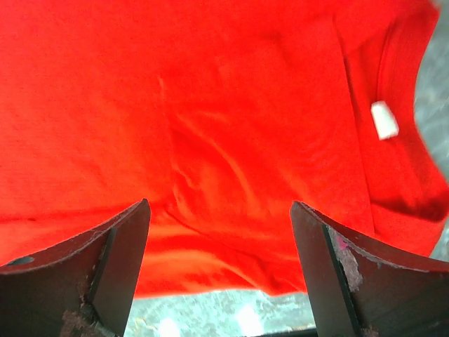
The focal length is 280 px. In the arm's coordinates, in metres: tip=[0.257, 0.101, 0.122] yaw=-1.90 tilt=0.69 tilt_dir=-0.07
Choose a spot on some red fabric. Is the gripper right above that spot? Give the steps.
Red fabric: at (219, 110)
Spot straight below the gripper: (244, 168)
Offset right in the image ≈ -0.023 m
Offset up in the image ≈ 0.051 m
Image right, in the arm's axes = (cos(yaw), sin(yaw)) = (cos(-1.90), sin(-1.90)) = (-0.323, -0.946)
Image up, in the arm's axes = (-sin(yaw), cos(yaw)) = (0.946, -0.323)
Move = offset right × image right + offset up × image up = -0.023 × (-0.323, -0.946) + 0.051 × (0.946, -0.323) = (0.056, 0.005) m
New position = tip + move = (0.257, 0.101) + (0.056, 0.005) = (0.313, 0.106) m
Length of the move = √(0.056² + 0.005²) = 0.056 m
Lined up (within 0.02 m)? 0.056 ≥ 0.02, so no
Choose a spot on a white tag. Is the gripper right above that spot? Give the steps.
White tag: at (386, 123)
Spot straight below the gripper: (244, 168)
Offset right in the image ≈ 0.114 m
Offset up in the image ≈ 0.041 m
Image right, in the arm's axes = (cos(yaw), sin(yaw)) = (cos(-1.90), sin(-1.90)) = (-0.323, -0.946)
Image up, in the arm's axes = (-sin(yaw), cos(yaw)) = (0.946, -0.323)
Move = offset right × image right + offset up × image up = 0.114 × (-0.323, -0.946) + 0.041 × (0.946, -0.323) = (0.002, -0.121) m
New position = tip + move = (0.257, 0.101) + (0.002, -0.121) = (0.259, -0.020) m
Length of the move = √(0.002² + (-0.121)²) = 0.121 m
Lined up (within 0.02 m)? 0.121 ≥ 0.02, so no
